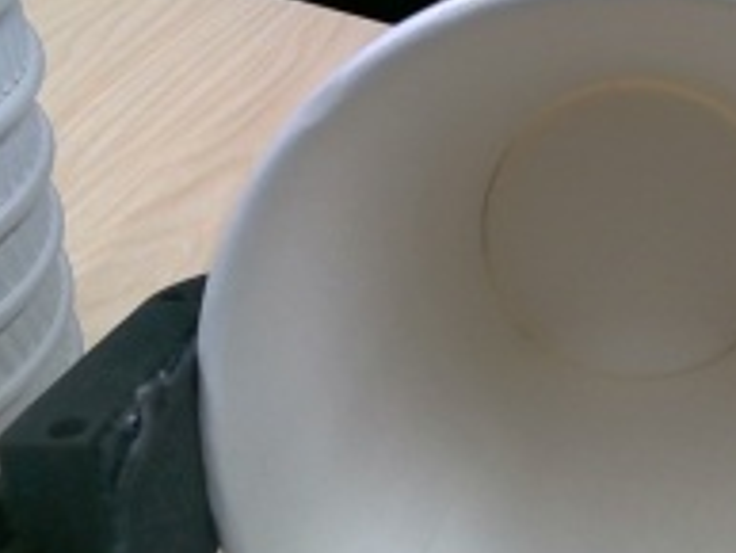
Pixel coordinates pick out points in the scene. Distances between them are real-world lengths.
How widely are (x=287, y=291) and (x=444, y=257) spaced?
3.7cm

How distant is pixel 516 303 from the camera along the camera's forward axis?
0.129 meters

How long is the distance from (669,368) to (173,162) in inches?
11.23

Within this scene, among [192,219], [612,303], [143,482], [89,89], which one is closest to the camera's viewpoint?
[143,482]

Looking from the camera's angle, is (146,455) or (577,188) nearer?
(146,455)

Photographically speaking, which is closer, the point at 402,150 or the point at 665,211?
the point at 402,150

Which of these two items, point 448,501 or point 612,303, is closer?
point 448,501

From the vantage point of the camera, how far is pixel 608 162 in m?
0.113

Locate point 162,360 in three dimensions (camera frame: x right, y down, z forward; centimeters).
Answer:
(-1.8, 0.7, 7.6)

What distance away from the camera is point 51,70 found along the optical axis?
0.422 metres

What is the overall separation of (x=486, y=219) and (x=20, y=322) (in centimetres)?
7.5

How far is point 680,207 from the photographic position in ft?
0.370

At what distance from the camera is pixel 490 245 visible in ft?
0.415

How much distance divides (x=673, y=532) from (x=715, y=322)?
0.121 feet

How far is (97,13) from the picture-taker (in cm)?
48.1

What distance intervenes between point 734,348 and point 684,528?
0.034m

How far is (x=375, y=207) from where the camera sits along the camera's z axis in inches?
3.60

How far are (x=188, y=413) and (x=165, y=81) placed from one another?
376mm

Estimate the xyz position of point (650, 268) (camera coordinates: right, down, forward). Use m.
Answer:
(0.043, -0.001, 0.121)

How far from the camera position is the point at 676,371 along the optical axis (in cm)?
12.2

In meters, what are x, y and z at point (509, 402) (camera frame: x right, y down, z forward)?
(0.020, 0.018, 0.118)

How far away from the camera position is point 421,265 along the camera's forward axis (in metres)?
0.109

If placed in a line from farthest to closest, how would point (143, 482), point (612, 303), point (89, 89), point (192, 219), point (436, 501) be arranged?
point (89, 89) > point (192, 219) > point (612, 303) > point (436, 501) > point (143, 482)
